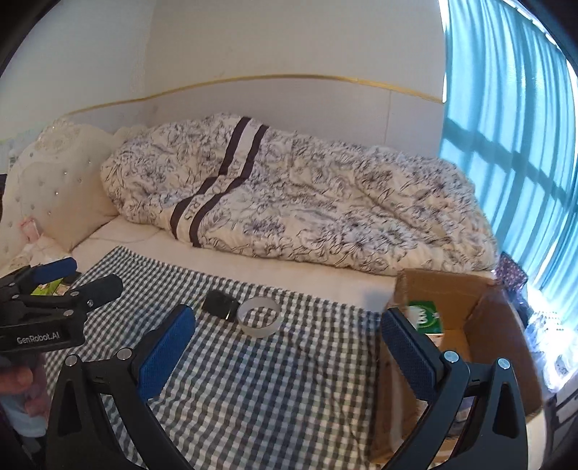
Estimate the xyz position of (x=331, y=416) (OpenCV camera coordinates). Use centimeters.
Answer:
(6.4, 25.8, 25.4)

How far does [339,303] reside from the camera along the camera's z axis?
44.4 centimetres

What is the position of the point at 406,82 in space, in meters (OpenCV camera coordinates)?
(0.633, -0.858, 0.842)

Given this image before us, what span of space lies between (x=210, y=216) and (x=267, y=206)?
0.589 feet

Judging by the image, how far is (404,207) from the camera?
1.982 feet

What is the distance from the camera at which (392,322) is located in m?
0.10

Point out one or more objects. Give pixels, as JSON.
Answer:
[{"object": "cardboard box", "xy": [484, 307]}]

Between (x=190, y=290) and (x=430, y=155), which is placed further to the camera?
(x=430, y=155)

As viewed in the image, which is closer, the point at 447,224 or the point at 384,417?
the point at 384,417

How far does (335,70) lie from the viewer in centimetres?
91.9

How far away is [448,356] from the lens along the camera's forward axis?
6.3cm

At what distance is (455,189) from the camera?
0.61m

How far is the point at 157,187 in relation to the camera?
0.77m

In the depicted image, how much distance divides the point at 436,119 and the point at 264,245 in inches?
45.92

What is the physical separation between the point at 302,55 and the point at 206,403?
145.1 centimetres

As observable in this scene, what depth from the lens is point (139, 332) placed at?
352mm

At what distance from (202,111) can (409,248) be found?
141.3 centimetres

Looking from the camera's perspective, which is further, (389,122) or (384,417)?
(389,122)
